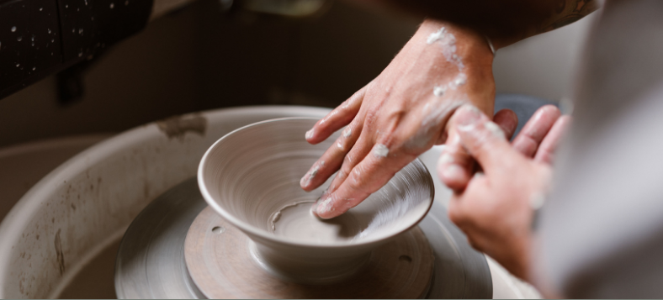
the clay bowl located at (295, 232) measured width = 18 cm
